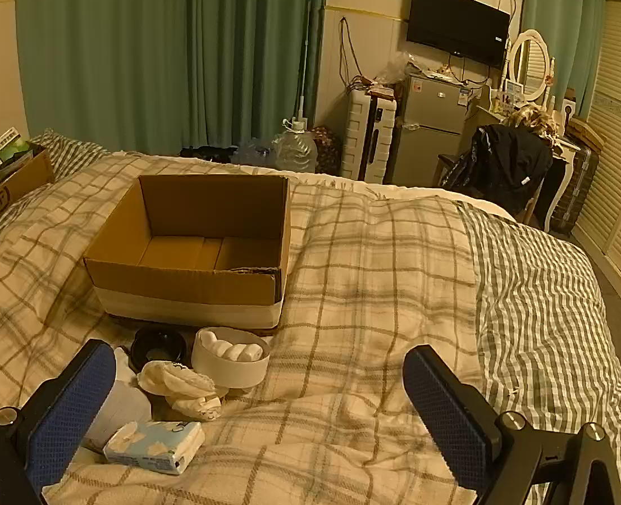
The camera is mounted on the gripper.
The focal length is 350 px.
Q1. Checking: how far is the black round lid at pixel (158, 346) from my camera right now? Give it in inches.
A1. 13.5

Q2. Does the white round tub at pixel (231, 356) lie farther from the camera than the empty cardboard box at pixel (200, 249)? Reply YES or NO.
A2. NO

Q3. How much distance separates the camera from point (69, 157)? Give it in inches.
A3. 28.0

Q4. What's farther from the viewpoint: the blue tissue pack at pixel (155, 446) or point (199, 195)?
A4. point (199, 195)

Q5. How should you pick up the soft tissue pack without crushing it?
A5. Grip it gently by its sides.

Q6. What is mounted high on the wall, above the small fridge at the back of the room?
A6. It is a black flat-screen TV.

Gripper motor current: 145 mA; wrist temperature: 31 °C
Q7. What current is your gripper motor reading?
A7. My gripper motor current reads 145 mA.

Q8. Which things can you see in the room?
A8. I can see a bed with checked covers, cardboard boxes, a tissue pack, a round white container, a suitcase, a fridge, a TV, an oval mirror and green curtains.

